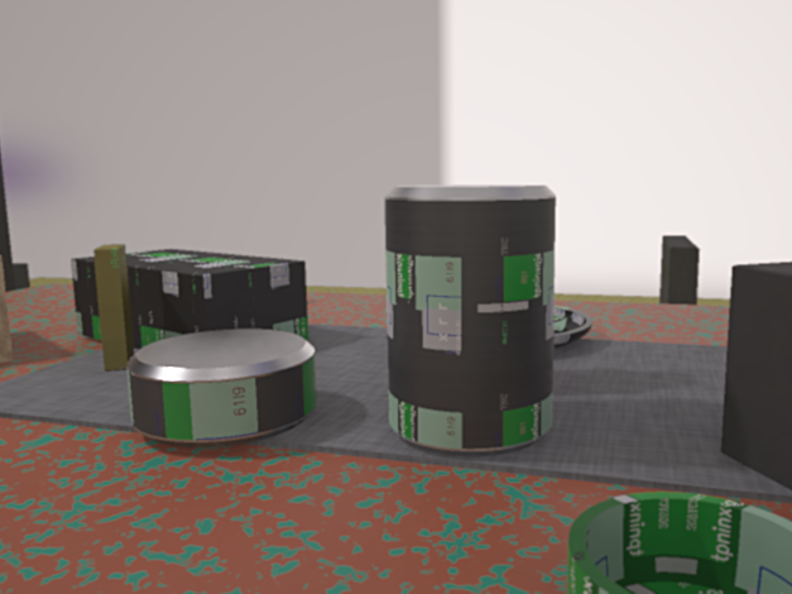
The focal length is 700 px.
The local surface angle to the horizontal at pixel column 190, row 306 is 90 deg.
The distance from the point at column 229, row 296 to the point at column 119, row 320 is 6.4 cm.
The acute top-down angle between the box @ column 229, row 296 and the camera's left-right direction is 39 deg.
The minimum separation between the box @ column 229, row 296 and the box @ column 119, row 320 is 1.4 cm.
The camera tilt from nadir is 80 deg.
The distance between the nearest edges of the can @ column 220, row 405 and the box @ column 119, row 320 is 7.9 cm.
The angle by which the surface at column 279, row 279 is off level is 90 deg.
